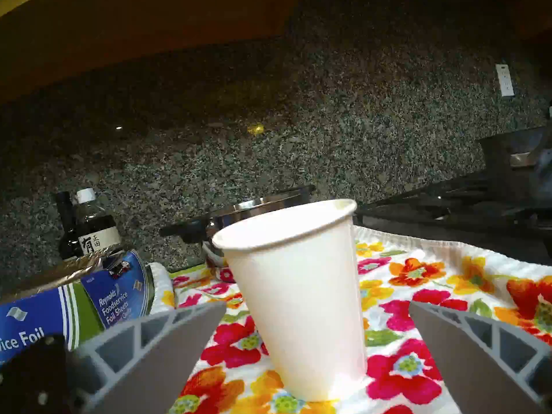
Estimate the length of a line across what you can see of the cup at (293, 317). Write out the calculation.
True size ~ 12.3 cm
Endpoints: (283, 208), (301, 399)
Apparent size = sqrt((301 - 283)**2 + (399 - 208)**2) = 192 px
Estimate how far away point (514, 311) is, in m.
0.191
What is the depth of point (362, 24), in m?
0.664
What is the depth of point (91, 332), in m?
0.223
